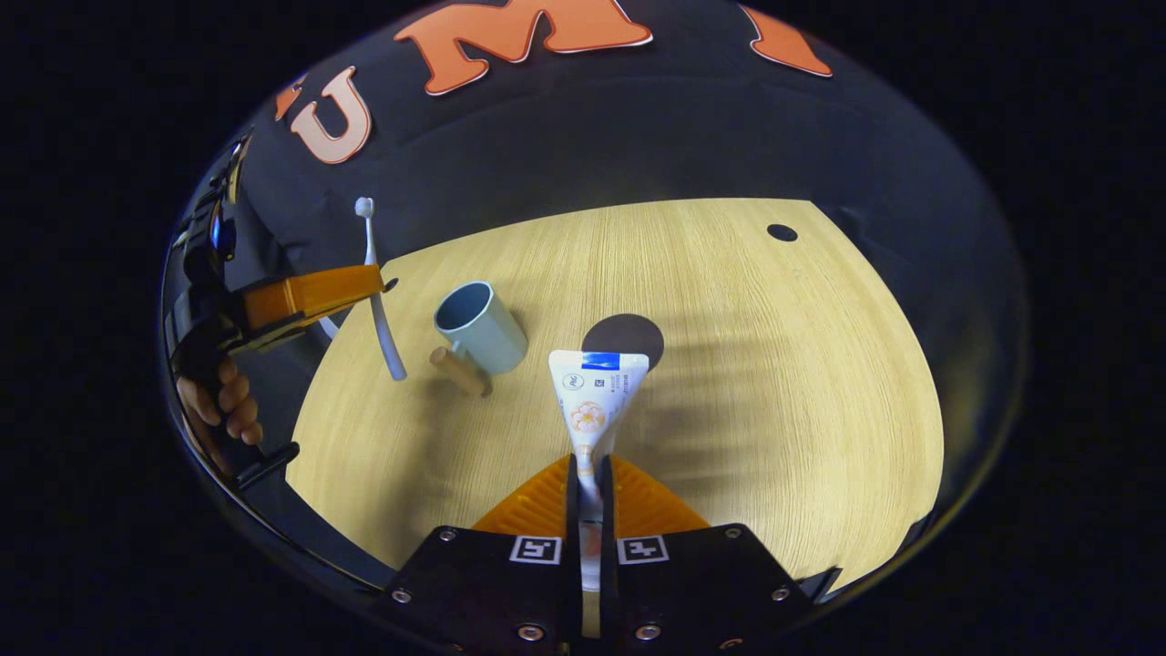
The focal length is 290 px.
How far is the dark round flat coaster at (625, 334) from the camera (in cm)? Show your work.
Real size: about 8.6 cm
Edges: (591, 327), (663, 348)
Apparent size = sqrt((663 - 591)^2 + (348 - 327)^2) = 75 px
Depth = focal length * real size / apparent size = 290 * 8.6 / 75 = 33.3 cm
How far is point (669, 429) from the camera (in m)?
0.240
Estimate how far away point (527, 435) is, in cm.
27.0
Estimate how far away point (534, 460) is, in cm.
25.2
